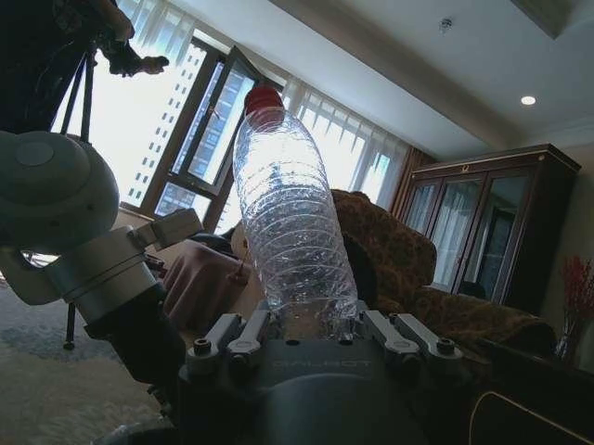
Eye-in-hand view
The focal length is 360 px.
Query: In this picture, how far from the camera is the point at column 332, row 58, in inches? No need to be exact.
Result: 123in
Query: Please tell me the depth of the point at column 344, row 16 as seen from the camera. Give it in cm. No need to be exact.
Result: 288cm
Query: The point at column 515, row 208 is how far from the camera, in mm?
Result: 2873mm
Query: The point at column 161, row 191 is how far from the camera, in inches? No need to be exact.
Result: 137in
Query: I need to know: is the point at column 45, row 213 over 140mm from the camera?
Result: yep
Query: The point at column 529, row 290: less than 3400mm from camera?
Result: yep
